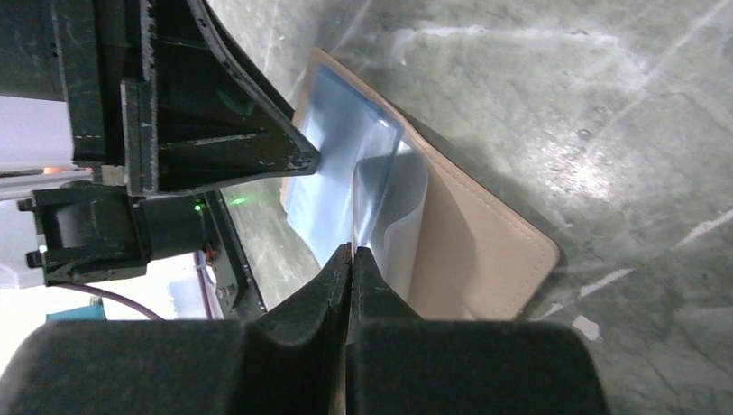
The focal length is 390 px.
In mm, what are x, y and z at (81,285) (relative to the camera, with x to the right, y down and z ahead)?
(-260, 71, 356)

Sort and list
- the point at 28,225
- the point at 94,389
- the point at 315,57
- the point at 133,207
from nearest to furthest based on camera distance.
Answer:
1. the point at 94,389
2. the point at 315,57
3. the point at 28,225
4. the point at 133,207

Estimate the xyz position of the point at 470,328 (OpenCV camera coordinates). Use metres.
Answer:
(0.009, 0.010, 0.033)

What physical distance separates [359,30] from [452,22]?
2.18 inches

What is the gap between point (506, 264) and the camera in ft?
0.431

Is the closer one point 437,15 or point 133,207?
point 437,15

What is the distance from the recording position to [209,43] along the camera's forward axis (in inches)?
5.46

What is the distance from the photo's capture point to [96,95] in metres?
0.132

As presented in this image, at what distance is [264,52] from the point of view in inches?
10.21

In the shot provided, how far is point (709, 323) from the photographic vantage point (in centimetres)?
9.0

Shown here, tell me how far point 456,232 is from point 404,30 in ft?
0.268

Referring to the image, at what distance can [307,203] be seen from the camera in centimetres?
22.1

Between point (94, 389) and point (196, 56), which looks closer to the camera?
point (94, 389)

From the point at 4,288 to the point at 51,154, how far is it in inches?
15.25

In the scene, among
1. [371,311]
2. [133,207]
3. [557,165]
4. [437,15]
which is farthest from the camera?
[133,207]

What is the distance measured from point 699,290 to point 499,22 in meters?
0.090

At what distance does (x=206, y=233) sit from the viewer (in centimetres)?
40.0

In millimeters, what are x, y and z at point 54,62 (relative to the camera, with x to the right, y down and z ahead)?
(-104, -48, 129)

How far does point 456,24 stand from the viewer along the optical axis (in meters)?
0.133

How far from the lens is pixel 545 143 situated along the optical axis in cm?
11.5

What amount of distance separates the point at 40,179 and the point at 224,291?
0.397m

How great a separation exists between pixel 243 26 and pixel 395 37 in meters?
0.170

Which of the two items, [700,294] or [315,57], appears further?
[315,57]
